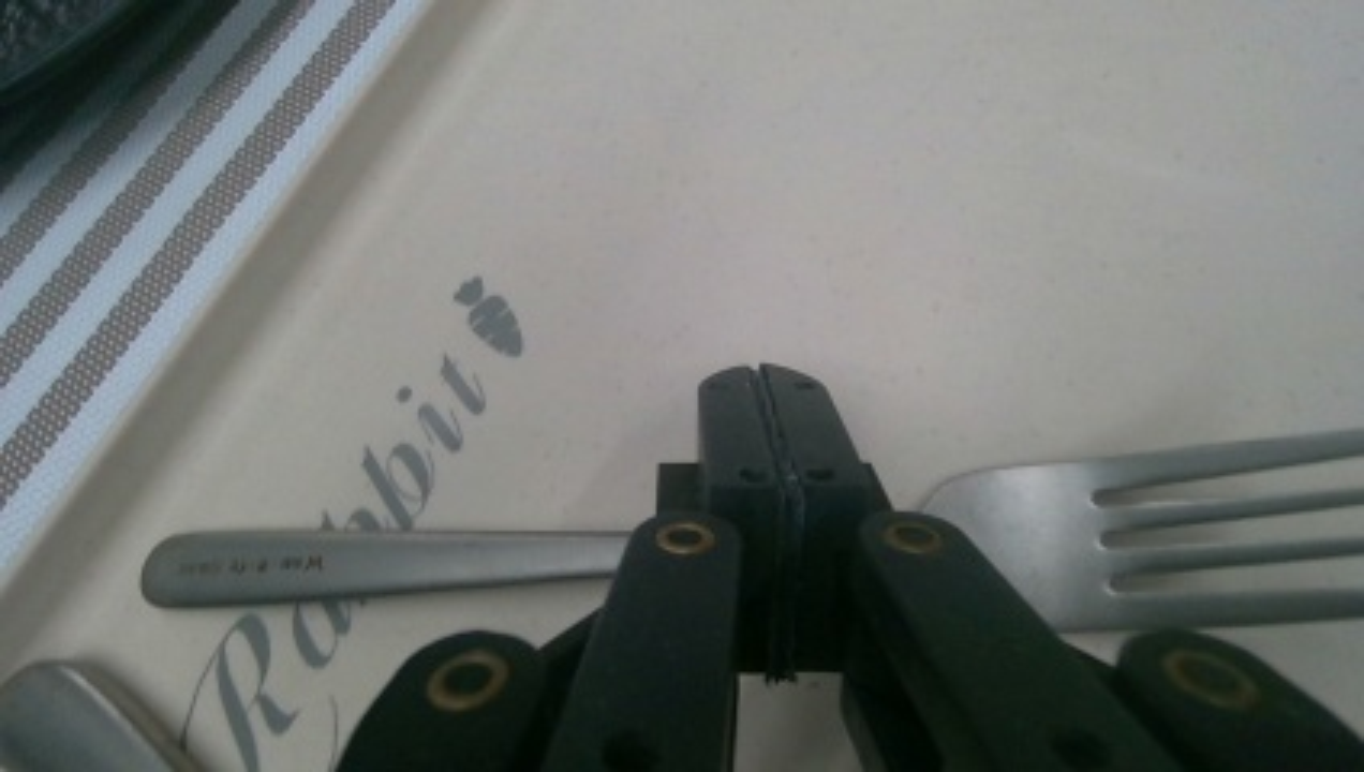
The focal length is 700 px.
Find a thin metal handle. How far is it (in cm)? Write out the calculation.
Location: (213, 567)
Edges: (384, 532), (384, 593)
Size in the image = 593 - 532 = 61 px
Real size ≈ 1.0 cm
Depth = focal length * real size / size in the image = 700 * 1.0 / 61 = 11.5 cm
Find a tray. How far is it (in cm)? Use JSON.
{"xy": [982, 207], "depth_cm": 12.1}
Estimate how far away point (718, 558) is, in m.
0.07
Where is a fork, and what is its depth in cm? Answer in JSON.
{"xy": [1031, 509], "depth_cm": 10.1}
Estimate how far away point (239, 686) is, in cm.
11.6
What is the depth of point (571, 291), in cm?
13.0
